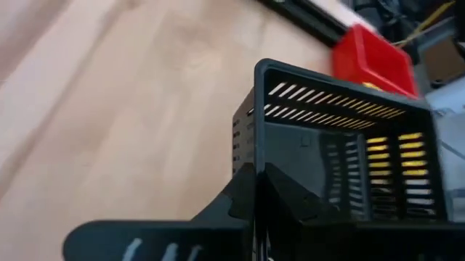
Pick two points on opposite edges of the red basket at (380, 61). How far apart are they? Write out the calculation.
Actual span ≈ 15.6 cm
Edges: (334, 47), (410, 67)
Span in the image = √((410 - 334)² + (67 - 47)²) = 79 px
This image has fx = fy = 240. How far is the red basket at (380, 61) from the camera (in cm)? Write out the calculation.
Depth = focal length × actual span / span in the image = 240 × 15.6 / 79 = 47.4 cm
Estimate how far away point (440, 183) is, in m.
0.15
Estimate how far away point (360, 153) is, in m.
0.19
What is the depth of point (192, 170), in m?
0.25
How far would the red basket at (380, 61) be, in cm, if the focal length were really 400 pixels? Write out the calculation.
Depth = focal length × actual span / span in the image = 400 × 15.6 / 79 = 79.0 cm
